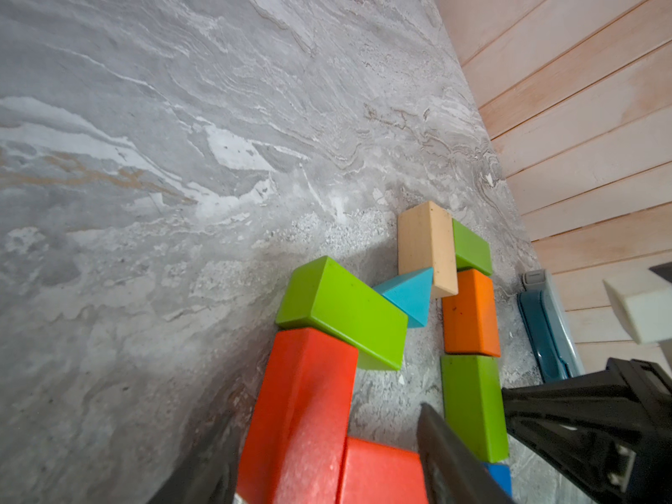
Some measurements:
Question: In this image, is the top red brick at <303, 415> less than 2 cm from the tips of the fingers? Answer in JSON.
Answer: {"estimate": true}

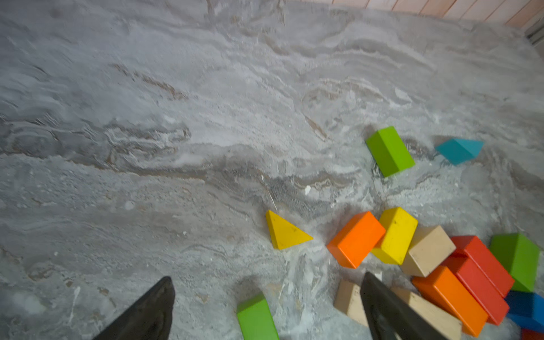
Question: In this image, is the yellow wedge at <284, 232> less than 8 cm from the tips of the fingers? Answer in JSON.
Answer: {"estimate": false}

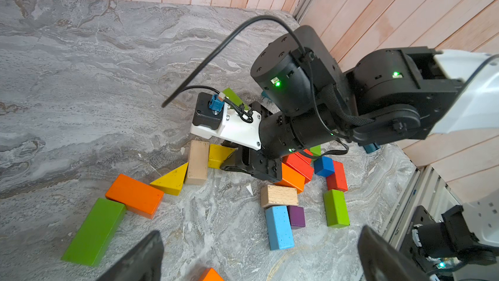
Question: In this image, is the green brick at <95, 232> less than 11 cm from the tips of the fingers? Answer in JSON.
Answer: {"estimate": false}

